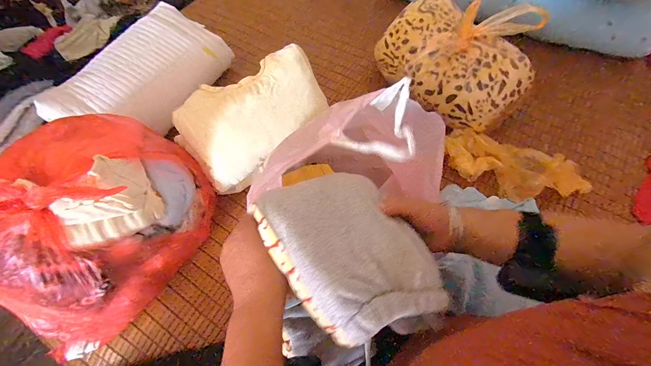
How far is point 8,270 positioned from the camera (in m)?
0.398

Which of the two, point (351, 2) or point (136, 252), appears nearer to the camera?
point (136, 252)

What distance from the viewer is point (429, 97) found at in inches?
26.17

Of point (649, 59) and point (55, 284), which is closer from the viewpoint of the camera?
point (55, 284)

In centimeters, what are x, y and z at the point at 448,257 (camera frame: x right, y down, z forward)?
(16.7, 10.0, 38.3)

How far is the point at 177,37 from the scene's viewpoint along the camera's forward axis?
0.737 meters

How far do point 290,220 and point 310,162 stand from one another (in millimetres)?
98

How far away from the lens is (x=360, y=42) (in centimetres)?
88.4

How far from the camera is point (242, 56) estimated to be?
910mm

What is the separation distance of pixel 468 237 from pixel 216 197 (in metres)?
0.508

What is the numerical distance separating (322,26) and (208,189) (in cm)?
70.2

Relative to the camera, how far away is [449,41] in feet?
2.030

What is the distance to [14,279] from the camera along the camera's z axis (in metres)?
0.407

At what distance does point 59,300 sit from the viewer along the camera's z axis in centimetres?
40.7

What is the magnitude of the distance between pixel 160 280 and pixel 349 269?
40.2cm

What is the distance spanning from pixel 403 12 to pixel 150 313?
2.871 ft

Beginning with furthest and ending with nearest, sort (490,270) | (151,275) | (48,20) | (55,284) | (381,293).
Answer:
(48,20) → (151,275) → (55,284) → (490,270) → (381,293)

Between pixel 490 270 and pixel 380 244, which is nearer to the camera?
pixel 380 244

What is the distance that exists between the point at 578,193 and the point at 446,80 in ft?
1.238

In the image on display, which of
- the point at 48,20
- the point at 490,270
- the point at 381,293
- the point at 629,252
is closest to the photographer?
the point at 381,293

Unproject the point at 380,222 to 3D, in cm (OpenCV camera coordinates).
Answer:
(5.9, 4.3, 30.6)

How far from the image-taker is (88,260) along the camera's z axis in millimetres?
412

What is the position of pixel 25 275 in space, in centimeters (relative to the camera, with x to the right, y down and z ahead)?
(-41.2, 12.8, 38.9)
